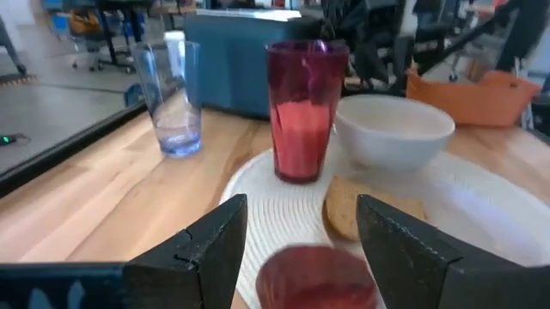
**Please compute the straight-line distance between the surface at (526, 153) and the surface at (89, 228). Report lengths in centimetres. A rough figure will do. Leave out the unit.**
60

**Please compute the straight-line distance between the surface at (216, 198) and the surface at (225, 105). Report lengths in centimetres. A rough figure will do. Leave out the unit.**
25

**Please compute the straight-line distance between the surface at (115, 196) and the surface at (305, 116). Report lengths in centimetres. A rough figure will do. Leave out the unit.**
23

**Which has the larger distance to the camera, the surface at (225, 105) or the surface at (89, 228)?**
surface at (225, 105)

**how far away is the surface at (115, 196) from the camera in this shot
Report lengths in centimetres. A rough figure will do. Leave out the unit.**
32

